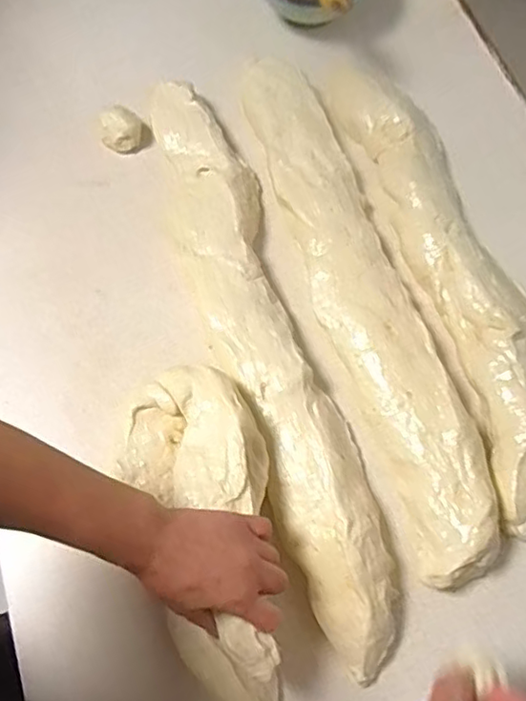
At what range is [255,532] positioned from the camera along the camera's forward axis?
1.588 feet

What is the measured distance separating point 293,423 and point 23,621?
1.020 feet

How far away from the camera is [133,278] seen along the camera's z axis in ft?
2.232

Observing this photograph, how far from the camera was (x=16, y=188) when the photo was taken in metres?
0.744

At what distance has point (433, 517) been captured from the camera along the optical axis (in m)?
0.565

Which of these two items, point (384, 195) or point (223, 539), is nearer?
point (223, 539)

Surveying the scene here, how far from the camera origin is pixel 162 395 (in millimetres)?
567

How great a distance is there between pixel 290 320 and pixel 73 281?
248 mm

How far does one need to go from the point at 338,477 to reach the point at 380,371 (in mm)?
120

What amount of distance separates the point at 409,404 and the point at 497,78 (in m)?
0.460

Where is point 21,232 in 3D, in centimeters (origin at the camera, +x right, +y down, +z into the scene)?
(-29.0, -13.5, 71.4)

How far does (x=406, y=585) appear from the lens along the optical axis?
22.35 inches

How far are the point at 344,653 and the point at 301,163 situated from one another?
52.0 cm

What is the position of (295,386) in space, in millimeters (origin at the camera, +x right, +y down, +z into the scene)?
(27, 40, 596)

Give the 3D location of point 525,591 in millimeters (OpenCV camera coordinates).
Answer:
(242, 231, 583)

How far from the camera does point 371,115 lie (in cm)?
75.4

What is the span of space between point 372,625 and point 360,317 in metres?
0.296

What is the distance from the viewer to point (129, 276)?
682mm

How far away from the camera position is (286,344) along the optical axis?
616 millimetres

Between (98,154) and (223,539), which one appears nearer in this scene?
(223,539)
